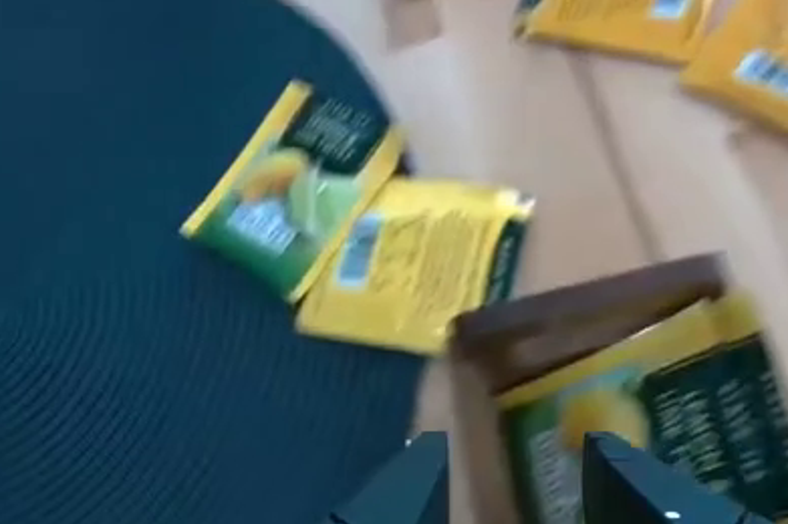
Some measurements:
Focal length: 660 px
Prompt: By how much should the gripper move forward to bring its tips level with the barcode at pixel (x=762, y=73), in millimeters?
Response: 162 millimeters along the approach axis.

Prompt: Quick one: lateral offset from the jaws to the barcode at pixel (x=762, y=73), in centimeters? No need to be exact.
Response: 10 centimeters to the right to line up with the barcode at pixel (x=762, y=73).

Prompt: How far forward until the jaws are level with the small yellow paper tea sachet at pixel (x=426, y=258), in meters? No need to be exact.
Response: The small yellow paper tea sachet at pixel (x=426, y=258): 0.13 meters.

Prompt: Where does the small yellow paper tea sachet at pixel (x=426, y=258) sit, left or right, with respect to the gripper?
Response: My answer: left.

